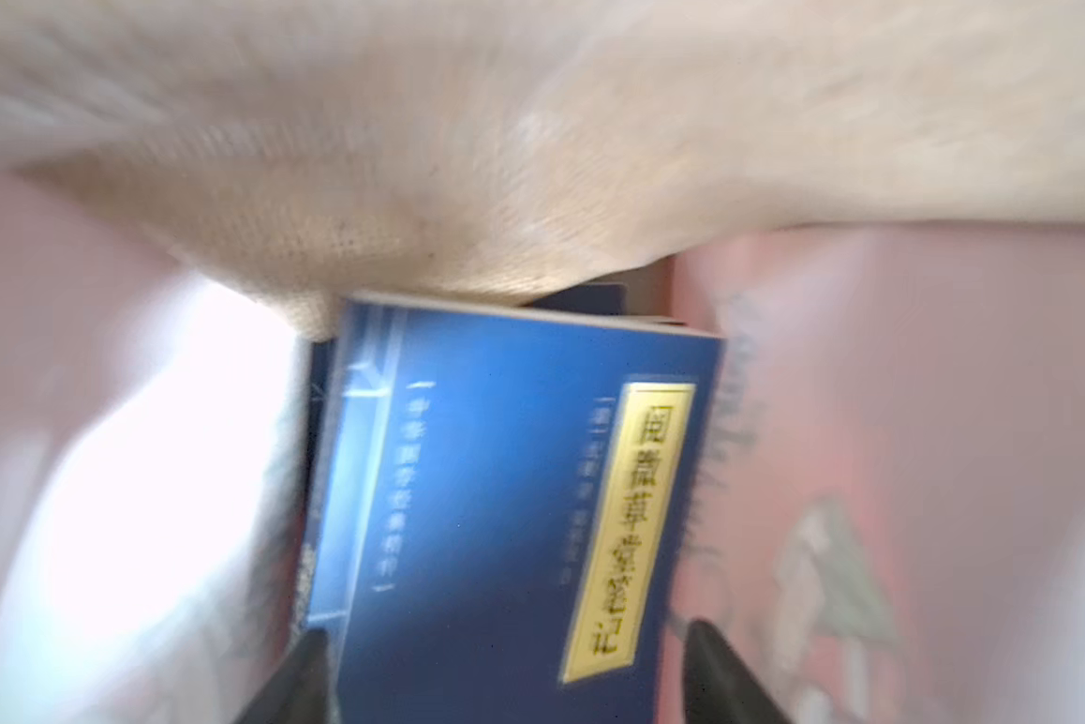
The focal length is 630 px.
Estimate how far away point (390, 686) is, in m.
0.138
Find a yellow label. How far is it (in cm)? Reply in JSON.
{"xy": [656, 405], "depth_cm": 16.4}
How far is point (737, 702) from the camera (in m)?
0.075
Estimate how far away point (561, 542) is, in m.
0.156
